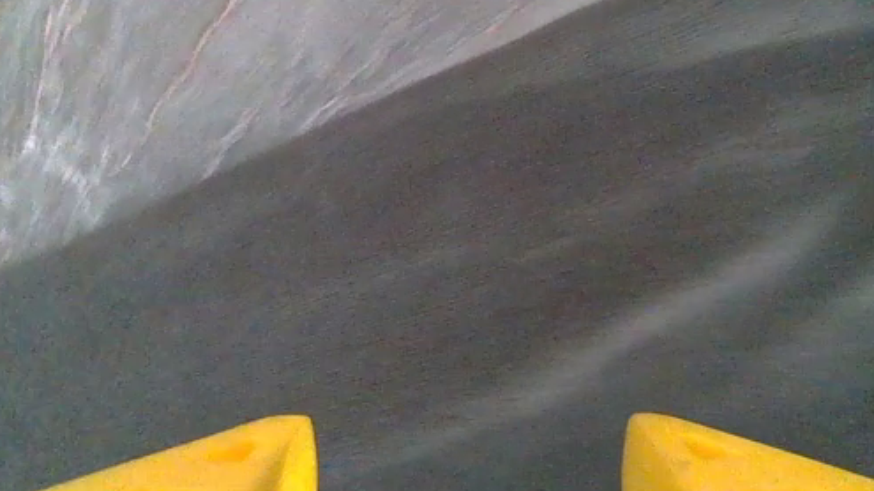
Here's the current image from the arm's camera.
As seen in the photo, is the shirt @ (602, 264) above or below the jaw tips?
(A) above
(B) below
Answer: A
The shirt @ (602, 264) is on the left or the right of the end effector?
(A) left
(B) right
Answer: B
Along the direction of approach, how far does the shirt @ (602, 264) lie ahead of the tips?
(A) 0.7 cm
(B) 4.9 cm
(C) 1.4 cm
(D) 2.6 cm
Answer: B
